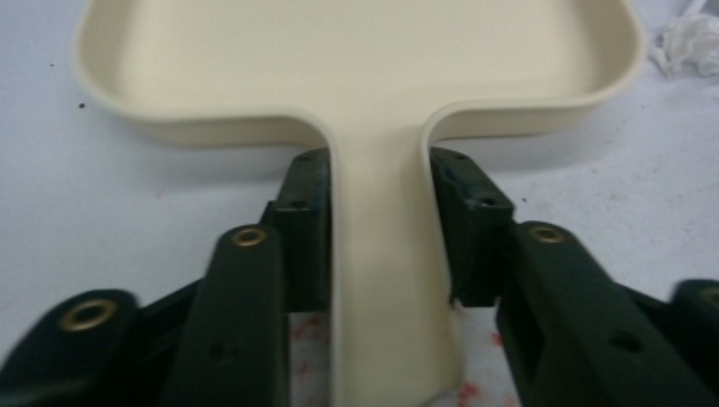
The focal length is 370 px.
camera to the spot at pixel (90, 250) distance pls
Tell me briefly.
It's about 0.104 m away.
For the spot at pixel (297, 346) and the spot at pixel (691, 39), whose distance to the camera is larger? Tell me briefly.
The spot at pixel (691, 39), it's more distant.
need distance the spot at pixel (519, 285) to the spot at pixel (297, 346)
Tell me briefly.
approx 0.057 m
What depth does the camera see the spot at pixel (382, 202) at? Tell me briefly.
Roughly 0.102 m from the viewpoint.
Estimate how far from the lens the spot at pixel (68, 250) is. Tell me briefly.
0.104 m or so.
